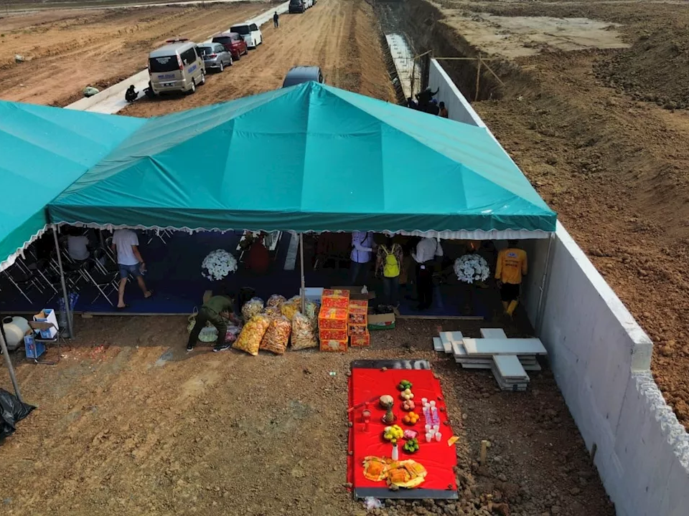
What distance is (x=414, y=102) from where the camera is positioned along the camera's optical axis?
19170mm

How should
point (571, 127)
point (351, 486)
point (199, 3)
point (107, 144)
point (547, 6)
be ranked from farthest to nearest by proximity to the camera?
point (199, 3), point (547, 6), point (571, 127), point (107, 144), point (351, 486)

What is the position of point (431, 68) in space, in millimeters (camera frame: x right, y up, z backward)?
(3744, 8183, -24887)

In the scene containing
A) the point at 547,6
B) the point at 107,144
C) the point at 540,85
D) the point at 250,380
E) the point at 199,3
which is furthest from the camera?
the point at 199,3

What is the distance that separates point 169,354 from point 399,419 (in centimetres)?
358

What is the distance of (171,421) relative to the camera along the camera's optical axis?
7.09 metres

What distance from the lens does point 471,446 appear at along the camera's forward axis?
6.73 metres

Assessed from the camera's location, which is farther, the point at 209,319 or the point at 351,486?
the point at 209,319

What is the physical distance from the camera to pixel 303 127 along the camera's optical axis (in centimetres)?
943

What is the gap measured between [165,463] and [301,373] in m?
2.22

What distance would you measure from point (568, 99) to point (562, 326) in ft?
45.4

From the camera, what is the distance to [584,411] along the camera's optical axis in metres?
6.74

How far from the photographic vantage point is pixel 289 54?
37630 mm

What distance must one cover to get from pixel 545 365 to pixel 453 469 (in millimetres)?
2520

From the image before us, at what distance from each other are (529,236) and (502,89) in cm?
1717

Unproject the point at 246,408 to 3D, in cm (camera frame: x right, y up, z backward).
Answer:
(-126, -193, -733)

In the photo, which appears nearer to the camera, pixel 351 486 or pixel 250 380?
pixel 351 486

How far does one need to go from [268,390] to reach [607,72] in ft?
67.0

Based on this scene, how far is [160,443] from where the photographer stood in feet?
22.2

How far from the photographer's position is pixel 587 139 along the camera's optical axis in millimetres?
16095

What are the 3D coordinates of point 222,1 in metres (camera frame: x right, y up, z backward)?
(-16.46, 34.42, -76.62)

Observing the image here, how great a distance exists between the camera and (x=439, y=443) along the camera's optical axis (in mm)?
6722

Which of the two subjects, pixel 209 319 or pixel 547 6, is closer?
pixel 209 319
